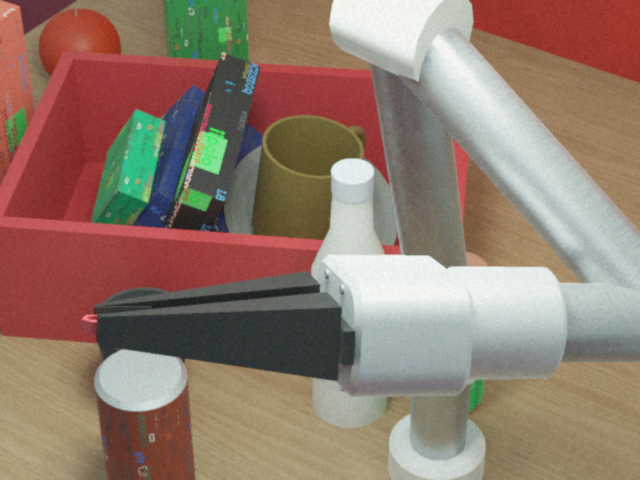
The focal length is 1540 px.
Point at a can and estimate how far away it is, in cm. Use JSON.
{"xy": [145, 417], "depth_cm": 107.7}
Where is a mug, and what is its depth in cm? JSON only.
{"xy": [296, 193], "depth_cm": 125.1}
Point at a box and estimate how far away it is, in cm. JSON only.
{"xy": [129, 171], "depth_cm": 128.3}
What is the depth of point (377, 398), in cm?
121.3
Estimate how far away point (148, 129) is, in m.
1.316
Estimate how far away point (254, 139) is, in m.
1.415
